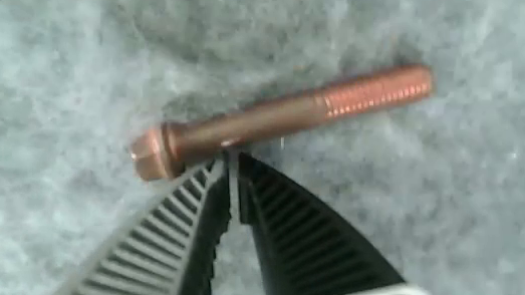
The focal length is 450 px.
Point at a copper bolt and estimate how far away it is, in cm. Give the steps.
Pixel: (278, 116)
Endpoints: (133, 161), (430, 72)
Size in the image = √((430 − 133)² + (161 − 72)²) = 310 px
Physical size ≈ 8.5 cm
Distance = focal length × physical size ÷ size in the image = 450 × 8.5 ÷ 310 = 12.3 cm
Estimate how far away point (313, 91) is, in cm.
12.4
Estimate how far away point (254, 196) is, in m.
0.111
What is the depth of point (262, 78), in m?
0.127
